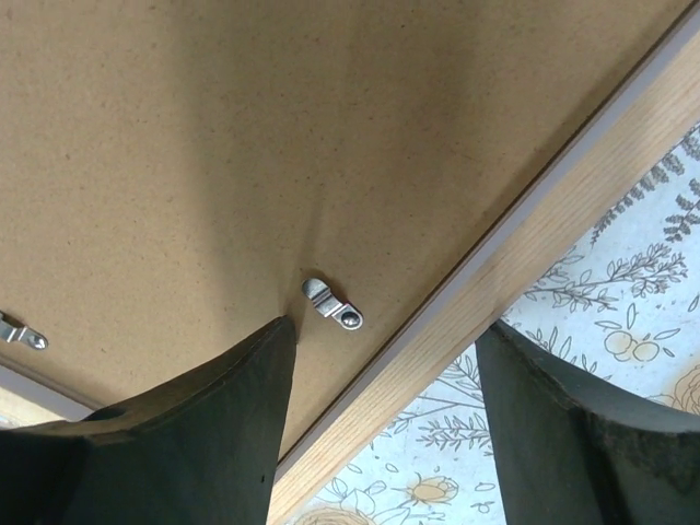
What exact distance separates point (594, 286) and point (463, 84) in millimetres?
76

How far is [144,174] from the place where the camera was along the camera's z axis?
5.31 inches

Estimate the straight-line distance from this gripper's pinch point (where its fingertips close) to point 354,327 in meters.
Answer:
0.010

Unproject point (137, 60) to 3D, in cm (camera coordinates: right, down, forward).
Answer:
(-5.2, -5.0, 12.1)

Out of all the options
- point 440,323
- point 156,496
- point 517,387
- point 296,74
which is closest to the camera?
point 156,496

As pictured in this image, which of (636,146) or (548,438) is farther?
(636,146)

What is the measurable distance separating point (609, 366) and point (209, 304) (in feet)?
0.444

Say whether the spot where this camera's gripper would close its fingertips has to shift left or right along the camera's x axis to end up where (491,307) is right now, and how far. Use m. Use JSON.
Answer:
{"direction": "right", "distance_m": 0.030}

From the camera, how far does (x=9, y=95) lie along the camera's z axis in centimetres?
12.9

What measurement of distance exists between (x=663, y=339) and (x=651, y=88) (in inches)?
3.41

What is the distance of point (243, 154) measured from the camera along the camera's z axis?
12.9 centimetres

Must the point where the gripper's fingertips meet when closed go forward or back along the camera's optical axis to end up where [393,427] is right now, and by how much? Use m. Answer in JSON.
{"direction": "forward", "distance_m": 0.033}

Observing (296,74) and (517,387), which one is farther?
(296,74)

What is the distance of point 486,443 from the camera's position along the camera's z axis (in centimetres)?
17.9

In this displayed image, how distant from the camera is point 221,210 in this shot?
5.40 inches

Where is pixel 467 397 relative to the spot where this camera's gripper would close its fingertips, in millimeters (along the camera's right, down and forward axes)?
(32, 29, 21)

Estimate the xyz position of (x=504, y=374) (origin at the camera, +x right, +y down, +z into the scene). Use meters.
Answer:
(0.037, 0.026, 0.108)

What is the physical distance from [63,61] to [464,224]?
111 mm

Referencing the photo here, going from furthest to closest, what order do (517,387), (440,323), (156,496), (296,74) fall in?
1. (440,323)
2. (296,74)
3. (517,387)
4. (156,496)

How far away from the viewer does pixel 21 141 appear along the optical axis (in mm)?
135

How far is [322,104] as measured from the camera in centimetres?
12.0

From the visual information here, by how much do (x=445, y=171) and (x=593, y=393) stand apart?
0.220 ft

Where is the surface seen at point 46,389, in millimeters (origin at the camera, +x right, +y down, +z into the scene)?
(-108, 46, 176)

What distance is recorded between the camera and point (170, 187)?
0.136 m

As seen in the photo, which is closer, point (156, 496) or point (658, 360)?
point (156, 496)

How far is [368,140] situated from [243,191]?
1.48 inches

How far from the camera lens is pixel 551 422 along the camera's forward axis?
77 mm
